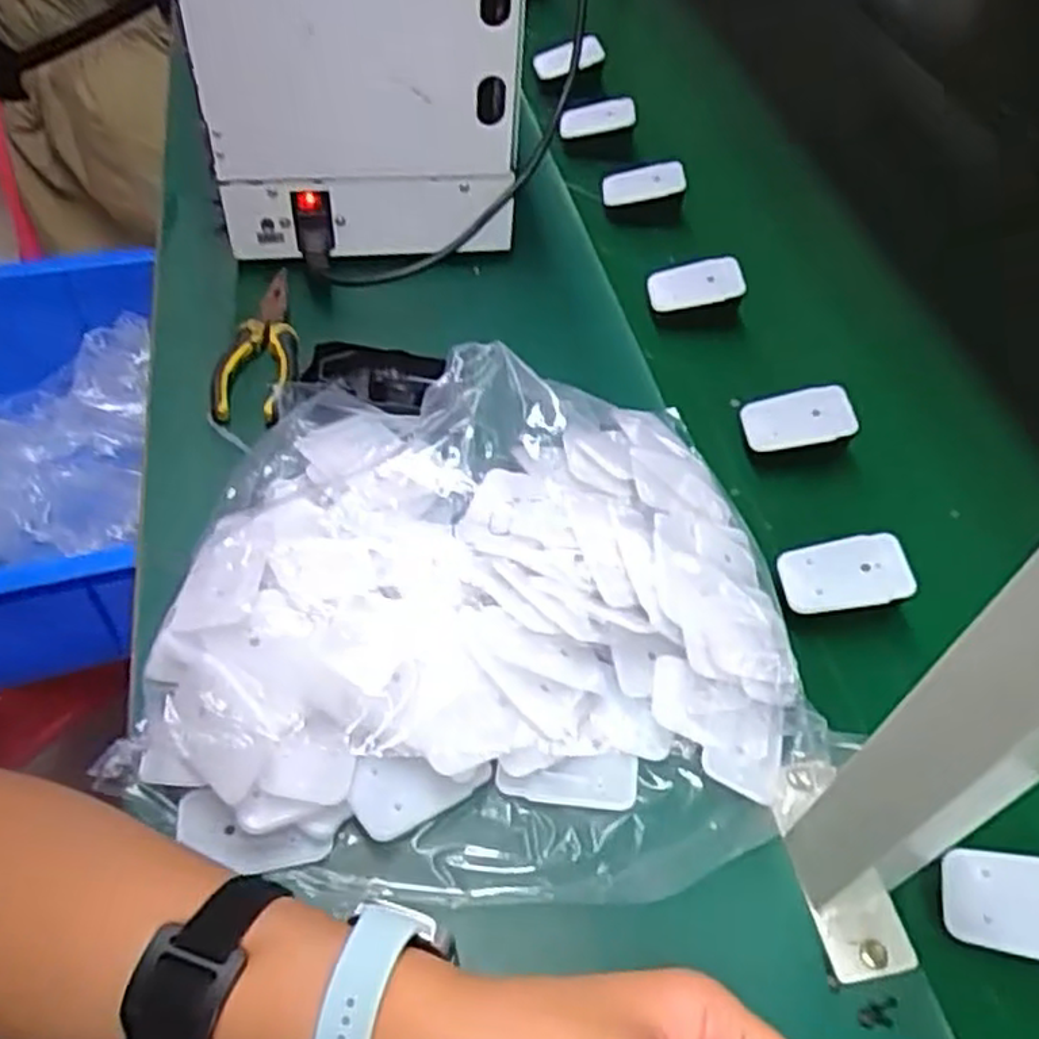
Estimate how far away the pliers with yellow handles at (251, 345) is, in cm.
60.7
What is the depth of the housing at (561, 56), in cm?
89.3
